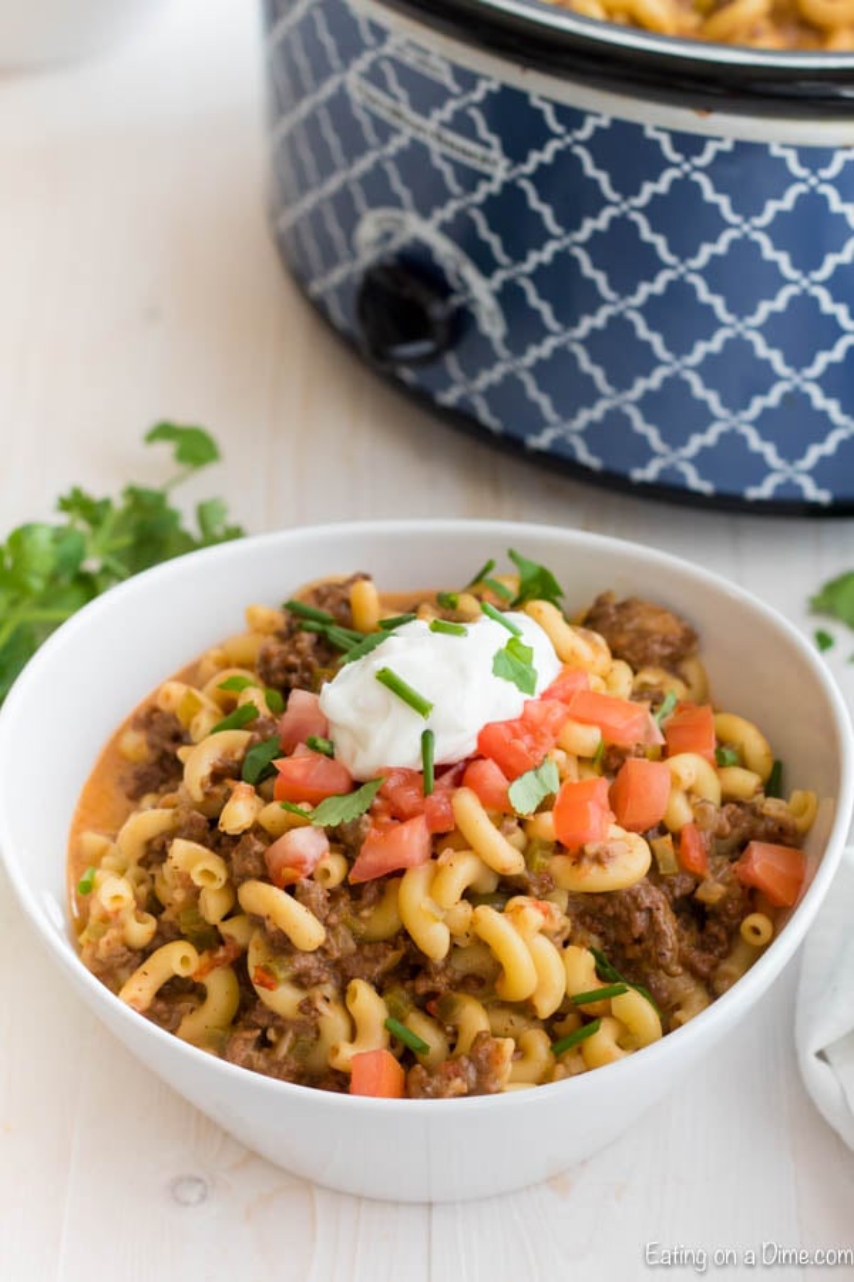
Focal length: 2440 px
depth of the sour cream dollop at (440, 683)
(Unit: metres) 0.489 m
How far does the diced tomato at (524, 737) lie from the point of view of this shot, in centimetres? 49.4 cm
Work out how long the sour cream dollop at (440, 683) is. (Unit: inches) 1.9 in
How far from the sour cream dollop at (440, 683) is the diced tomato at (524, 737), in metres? 0.021 m
